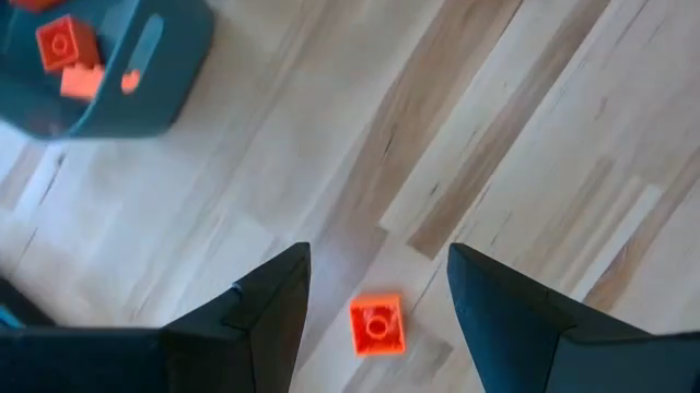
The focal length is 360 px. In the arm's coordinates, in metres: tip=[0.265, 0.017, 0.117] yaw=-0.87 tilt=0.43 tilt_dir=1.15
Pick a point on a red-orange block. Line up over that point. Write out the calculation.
Red-orange block: at (376, 325)
Spot straight below the gripper: (406, 234)
Error right in the image ≈ -0.019 m
Error up in the image ≈ -0.057 m
Image right, in the arm's axes = (cos(yaw), sin(yaw)) = (cos(-0.87), sin(-0.87)) = (0.645, -0.764)
Image up, in the arm's axes = (-sin(yaw), cos(yaw)) = (0.764, 0.645)
Move = error right · image right + error up · image up = -0.019 · (0.645, -0.764) + (-0.057) · (0.764, 0.645) = (-0.056, -0.022) m
Goal = tip + move = (0.265, 0.017) + (-0.056, -0.022) = (0.209, -0.005) m
Length of the move = √((-0.056)² + (-0.022)²) = 0.060 m
Lined up before moving (within 0.02 m)? 0.060 ≥ 0.02, so no
